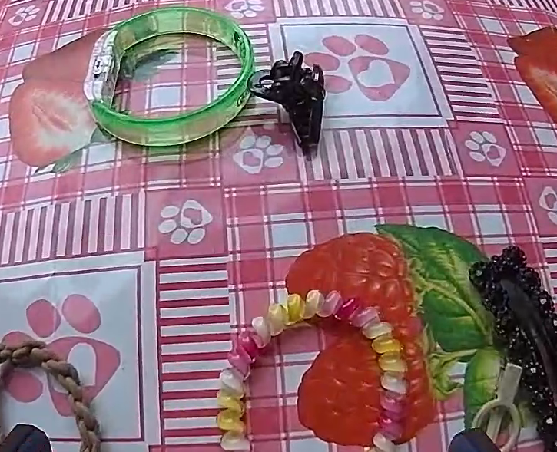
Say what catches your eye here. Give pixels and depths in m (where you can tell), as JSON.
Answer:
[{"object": "pink-and-yellow coil bracelet", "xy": [315, 403]}, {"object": "strawberry tablecloth", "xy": [396, 153], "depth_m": 0.192}, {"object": "brown braided band", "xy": [46, 422]}, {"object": "green bangle", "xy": [169, 77]}, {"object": "black beaded clip", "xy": [534, 353], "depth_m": 0.149}]

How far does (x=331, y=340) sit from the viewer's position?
158 mm

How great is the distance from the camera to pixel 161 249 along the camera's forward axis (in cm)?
17.1

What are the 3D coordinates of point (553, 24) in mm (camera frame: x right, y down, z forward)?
(171, -131, 241)

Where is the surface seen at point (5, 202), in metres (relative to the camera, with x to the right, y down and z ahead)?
(-0.116, -0.014, 0.181)

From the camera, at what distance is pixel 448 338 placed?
159mm

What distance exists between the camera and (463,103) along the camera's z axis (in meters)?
0.21

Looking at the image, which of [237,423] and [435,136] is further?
[435,136]

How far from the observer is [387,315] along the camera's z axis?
0.533ft

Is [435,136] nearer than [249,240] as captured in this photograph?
No

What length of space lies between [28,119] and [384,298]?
0.581 ft

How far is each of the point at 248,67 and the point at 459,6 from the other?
0.463 ft

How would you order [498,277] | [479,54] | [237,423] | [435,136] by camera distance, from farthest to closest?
1. [479,54]
2. [435,136]
3. [498,277]
4. [237,423]

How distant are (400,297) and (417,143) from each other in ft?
0.23

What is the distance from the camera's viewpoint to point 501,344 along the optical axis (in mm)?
159

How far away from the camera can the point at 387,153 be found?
19.2 centimetres

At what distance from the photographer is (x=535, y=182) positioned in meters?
0.19
